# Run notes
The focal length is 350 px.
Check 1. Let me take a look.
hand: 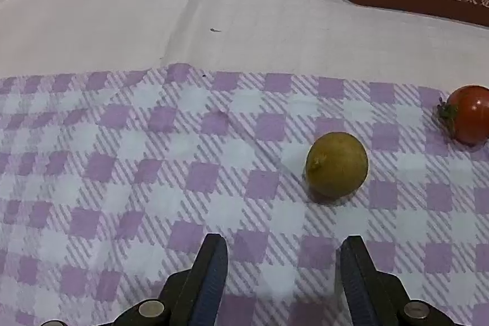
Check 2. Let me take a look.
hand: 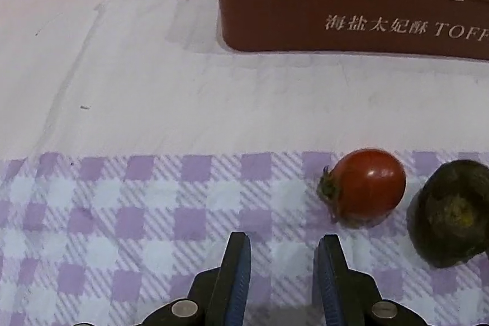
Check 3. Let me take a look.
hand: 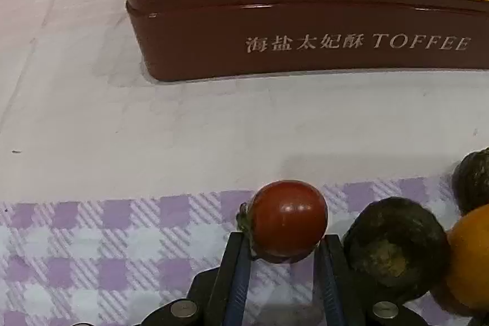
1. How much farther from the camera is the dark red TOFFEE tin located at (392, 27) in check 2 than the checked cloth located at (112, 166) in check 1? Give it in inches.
0.9 inches
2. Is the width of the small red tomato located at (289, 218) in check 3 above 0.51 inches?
yes
